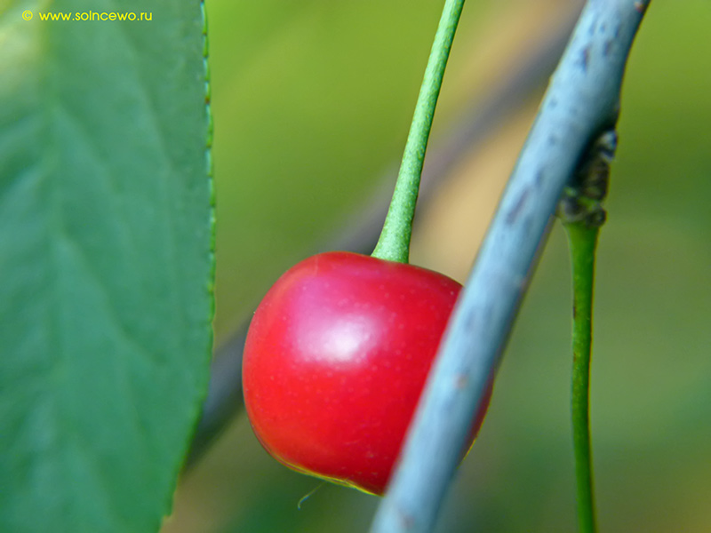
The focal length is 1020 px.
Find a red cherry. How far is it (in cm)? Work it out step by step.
Position in the image: (344, 362)
Endpoints: (299, 471), (385, 261)
Span in the image = sqrt((385 - 299)^2 + (471 - 261)^2) = 227 px
Real span: about 1.8 cm
Depth = focal length * real span / span in the image = 1020 * 1.8 / 227 = 8.1 cm
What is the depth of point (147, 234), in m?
0.07
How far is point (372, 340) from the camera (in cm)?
7.8
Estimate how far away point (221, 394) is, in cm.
11.4
